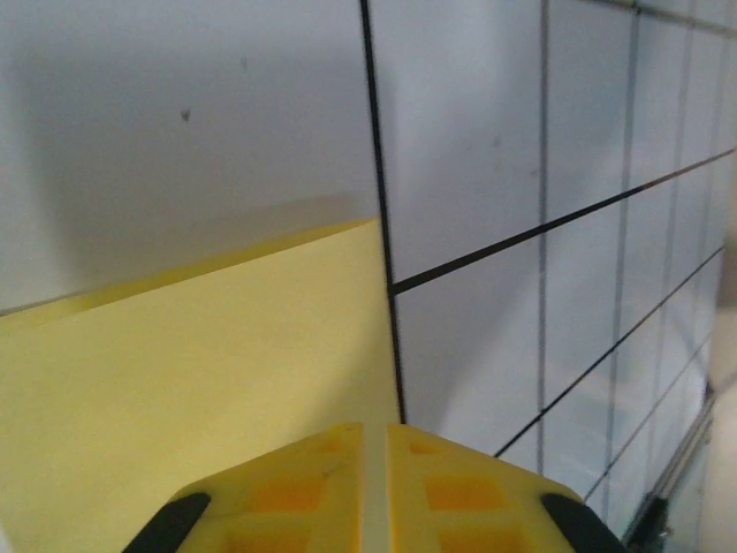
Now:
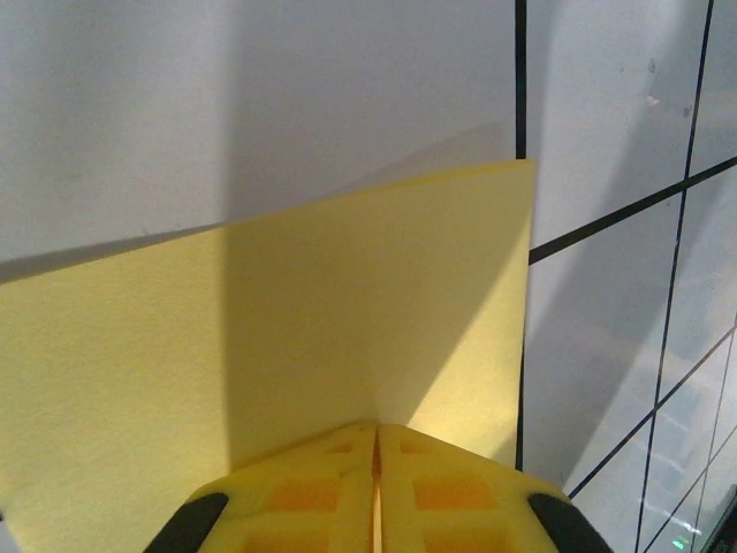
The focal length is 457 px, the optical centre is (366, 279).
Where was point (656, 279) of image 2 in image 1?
[525, 304]
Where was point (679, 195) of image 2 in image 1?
[539, 237]
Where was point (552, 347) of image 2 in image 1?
[427, 359]
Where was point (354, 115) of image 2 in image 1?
[241, 193]
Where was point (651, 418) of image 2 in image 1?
[537, 423]
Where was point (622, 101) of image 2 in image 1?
[470, 169]
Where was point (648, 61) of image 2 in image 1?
[490, 139]
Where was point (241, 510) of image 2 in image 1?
on the gripper
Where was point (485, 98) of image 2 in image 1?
[346, 175]
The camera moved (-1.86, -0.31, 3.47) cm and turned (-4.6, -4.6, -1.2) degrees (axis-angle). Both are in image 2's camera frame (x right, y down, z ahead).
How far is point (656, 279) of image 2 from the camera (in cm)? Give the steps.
In image 1: (525, 304)
Lens distortion: small
With the camera's turn undone = (525, 304) rotated by (4.6, 4.6, 1.2) degrees = (567, 271)
Shift in x = 567 − 656 = -89 px
Pixels from centre = 567 − 366 = 201 px
Depth = (focal length × move right − pixels from centre × move ahead) ÷ shift = (457 × (-1.86) − 201 × 3.47) ÷ (-89) = (-850.02 − 697.47) ÷ (-89) = -1547.49 ÷ (-89) = 17.4 cm
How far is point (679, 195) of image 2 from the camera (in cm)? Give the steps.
In image 1: (539, 237)
Lens distortion: small
With the camera's turn undone = (539, 237) rotated by (4.6, 4.6, 1.2) degrees = (586, 202)
Shift in x = 586 − 679 = -93 px
Pixels from centre = 586 − 366 = 220 px
Depth = (focal length × move right − pixels from centre × move ahead) ÷ shift = (457 × (-1.86) − 220 × 3.47) ÷ (-93) = (-850.02 − 763.4) ÷ (-93) = -1613.42 ÷ (-93) = 17.3 cm
